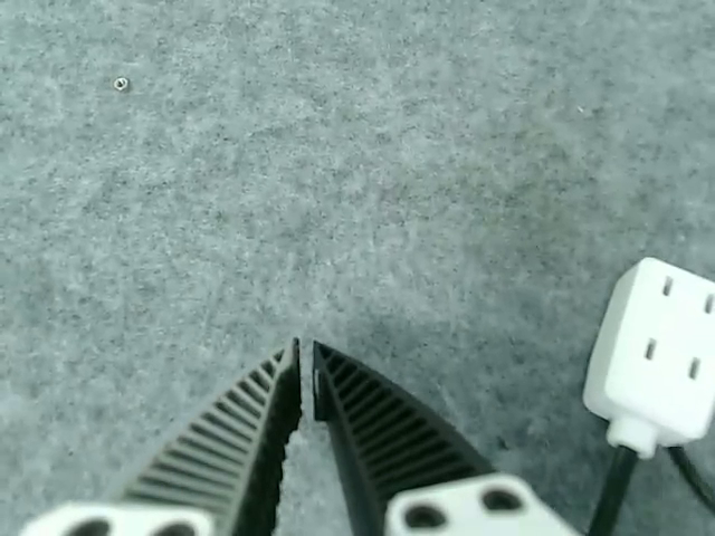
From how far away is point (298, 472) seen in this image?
15.2 centimetres

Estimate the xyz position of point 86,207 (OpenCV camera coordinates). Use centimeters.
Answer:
(-9.4, -2.2, 17.8)

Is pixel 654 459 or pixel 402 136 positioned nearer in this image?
pixel 654 459

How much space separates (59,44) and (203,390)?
0.150 meters

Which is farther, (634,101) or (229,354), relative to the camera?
(634,101)

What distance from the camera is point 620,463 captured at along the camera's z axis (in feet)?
0.463

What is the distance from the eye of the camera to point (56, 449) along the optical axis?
154 millimetres

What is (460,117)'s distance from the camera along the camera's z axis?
0.190 meters

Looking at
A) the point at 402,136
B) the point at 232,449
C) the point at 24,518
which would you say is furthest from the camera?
the point at 402,136

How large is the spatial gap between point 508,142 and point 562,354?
79mm

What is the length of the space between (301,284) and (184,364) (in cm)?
4.5

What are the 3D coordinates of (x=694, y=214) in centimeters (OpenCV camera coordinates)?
(11.9, -1.9, 17.8)

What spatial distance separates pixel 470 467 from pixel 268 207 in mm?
120

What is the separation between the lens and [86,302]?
0.168 metres

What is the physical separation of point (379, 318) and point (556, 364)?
59 millimetres

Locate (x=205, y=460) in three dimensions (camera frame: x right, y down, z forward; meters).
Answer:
(-0.025, 0.032, 0.086)

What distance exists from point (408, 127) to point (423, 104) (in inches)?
0.47

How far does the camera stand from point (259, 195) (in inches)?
7.07

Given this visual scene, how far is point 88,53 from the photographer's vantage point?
7.80 inches

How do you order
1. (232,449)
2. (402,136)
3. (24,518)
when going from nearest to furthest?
(232,449), (24,518), (402,136)

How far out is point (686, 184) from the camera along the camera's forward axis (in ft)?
0.596

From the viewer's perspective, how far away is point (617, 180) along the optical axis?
0.597 ft
